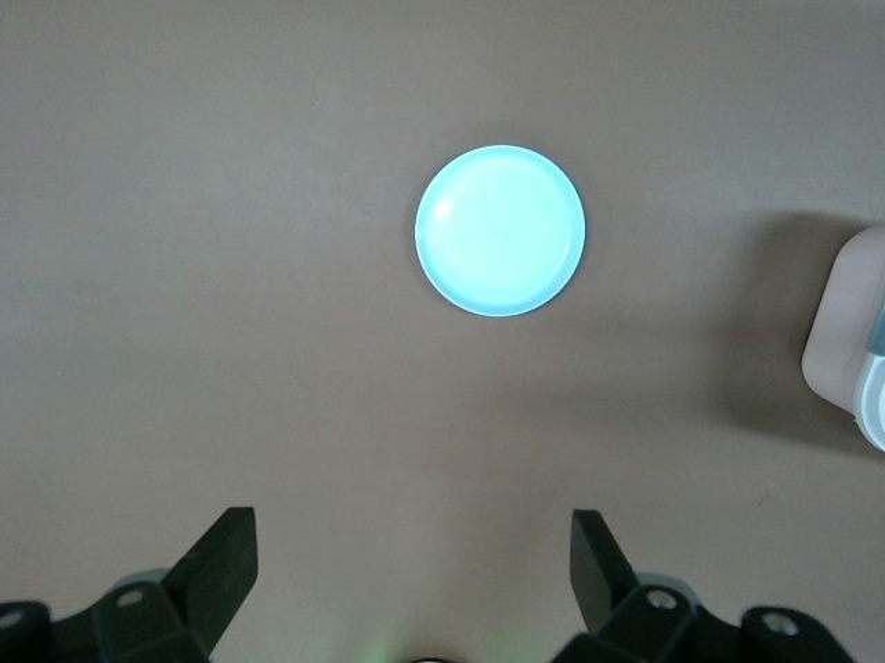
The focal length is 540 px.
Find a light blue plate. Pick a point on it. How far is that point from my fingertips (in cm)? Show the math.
Where the fingertips would meet: pixel (413, 539), depth: about 16.4 cm
Light blue plate: pixel (499, 227), depth: about 60.0 cm
Forward = object depth - fingertip depth = 60.0 - 16.4 = 43.6 cm
Right of the fingertips: about 6.9 cm
Down from the fingertips: about -18.6 cm
Total distance = sqrt(forward^2 + right^2 + down^2) = sqrt(43.6^2 + 6.9^2 + (-18.6)^2) = 47.9 cm
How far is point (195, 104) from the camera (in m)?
0.601
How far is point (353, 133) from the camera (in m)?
0.597
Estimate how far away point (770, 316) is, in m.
0.605
